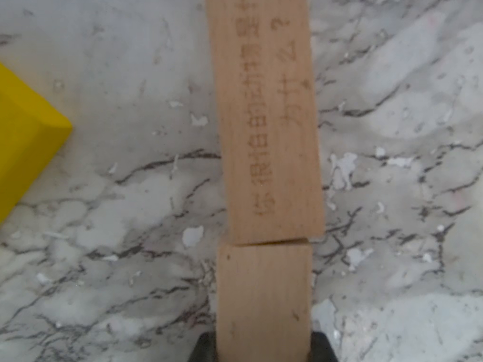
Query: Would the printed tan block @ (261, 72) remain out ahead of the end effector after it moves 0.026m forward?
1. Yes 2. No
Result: 2
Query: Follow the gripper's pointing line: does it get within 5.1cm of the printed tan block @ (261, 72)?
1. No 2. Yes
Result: 1
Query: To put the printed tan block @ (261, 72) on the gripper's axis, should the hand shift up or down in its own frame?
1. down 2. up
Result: 2
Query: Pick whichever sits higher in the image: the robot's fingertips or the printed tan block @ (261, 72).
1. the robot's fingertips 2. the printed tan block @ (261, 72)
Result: 2
